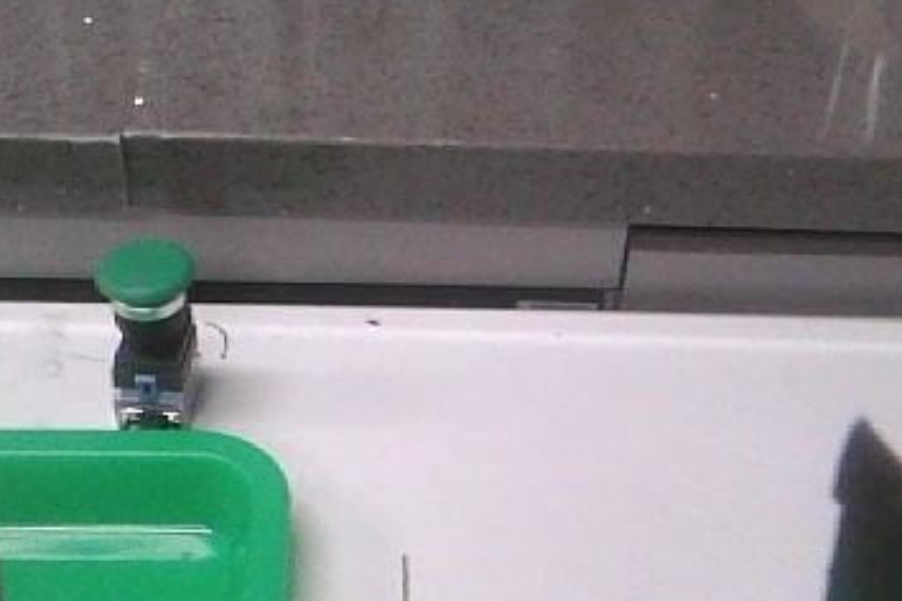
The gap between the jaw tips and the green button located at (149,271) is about 38.3 centimeters.
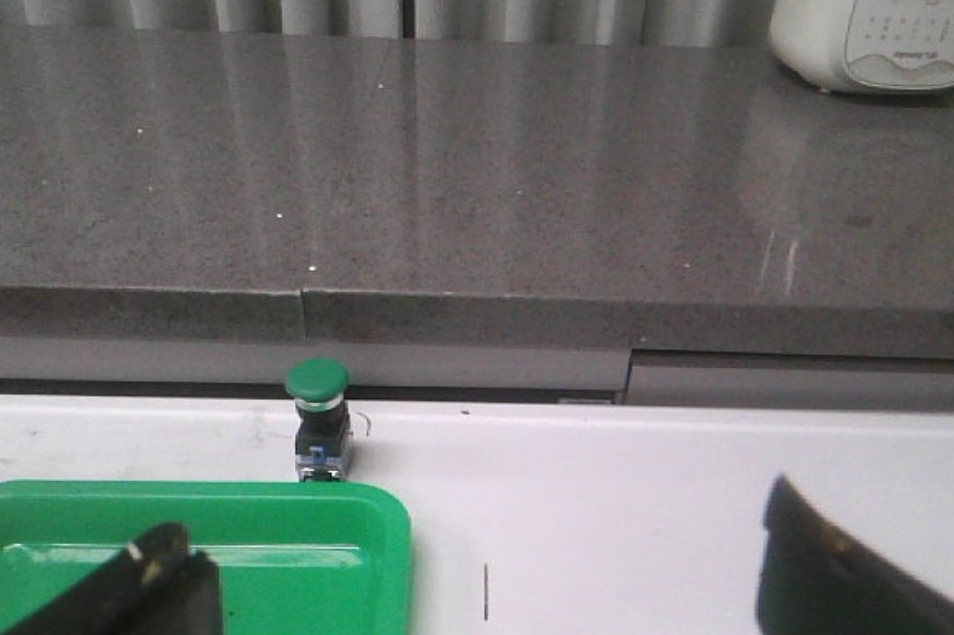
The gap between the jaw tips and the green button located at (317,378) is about 38.3 centimeters.
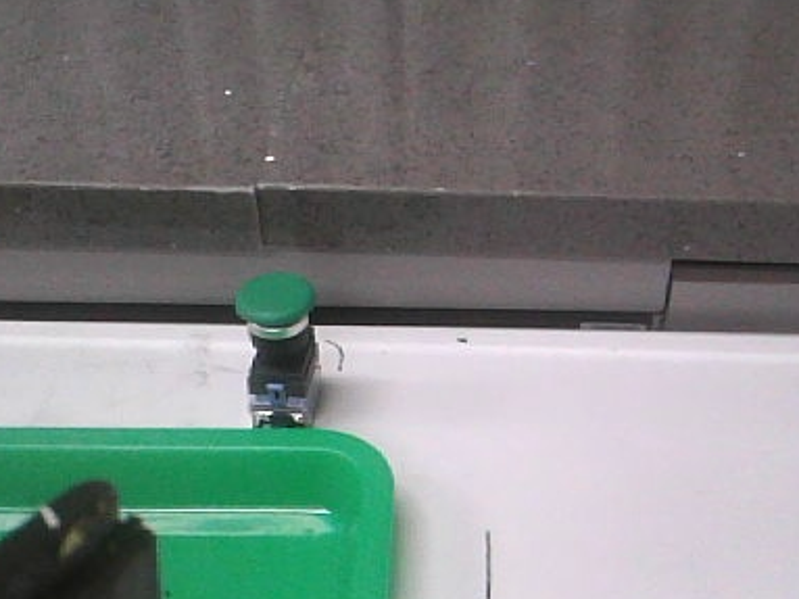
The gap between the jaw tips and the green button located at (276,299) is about 38.1 centimeters.
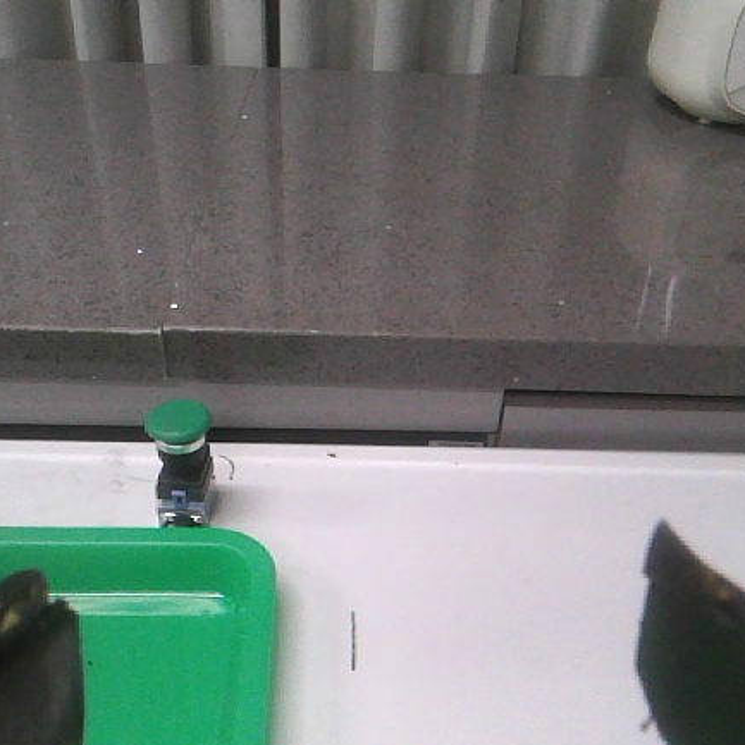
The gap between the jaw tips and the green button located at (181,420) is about 38.4 centimeters.
